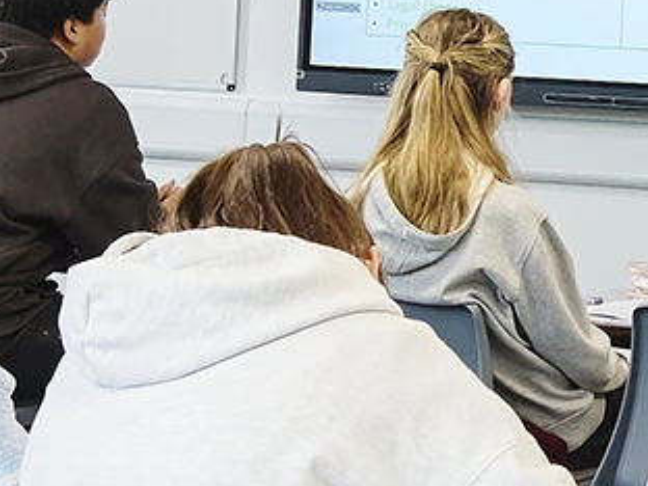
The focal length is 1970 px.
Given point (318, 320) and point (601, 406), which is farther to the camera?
point (601, 406)

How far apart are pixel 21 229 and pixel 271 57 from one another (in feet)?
7.38

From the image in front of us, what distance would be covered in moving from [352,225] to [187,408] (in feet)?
0.94

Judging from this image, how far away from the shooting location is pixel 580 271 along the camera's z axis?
5.43m

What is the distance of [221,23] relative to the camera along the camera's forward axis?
18.6ft

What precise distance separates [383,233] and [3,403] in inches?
57.5

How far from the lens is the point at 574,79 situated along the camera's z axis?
5.33 m

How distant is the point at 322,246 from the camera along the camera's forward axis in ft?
5.57

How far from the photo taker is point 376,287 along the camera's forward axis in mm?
1663

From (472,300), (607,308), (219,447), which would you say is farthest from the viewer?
(607,308)

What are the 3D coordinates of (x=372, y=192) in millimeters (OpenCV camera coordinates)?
(82, -85, 3292)

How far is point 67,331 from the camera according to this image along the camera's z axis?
169cm

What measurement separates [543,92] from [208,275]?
3.84 m

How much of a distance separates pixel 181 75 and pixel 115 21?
26 cm

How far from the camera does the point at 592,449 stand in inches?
141

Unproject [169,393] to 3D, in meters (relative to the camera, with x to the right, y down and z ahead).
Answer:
(-0.12, 0.12, 1.60)

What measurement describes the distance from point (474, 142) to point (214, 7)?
2.47 meters

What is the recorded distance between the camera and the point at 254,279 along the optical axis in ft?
5.22

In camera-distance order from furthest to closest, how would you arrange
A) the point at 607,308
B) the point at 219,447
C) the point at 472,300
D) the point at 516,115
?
1. the point at 516,115
2. the point at 607,308
3. the point at 472,300
4. the point at 219,447

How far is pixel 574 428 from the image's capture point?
3443 millimetres

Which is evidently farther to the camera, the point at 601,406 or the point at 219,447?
the point at 601,406

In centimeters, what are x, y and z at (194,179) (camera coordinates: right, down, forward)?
(-12, -6, 180)
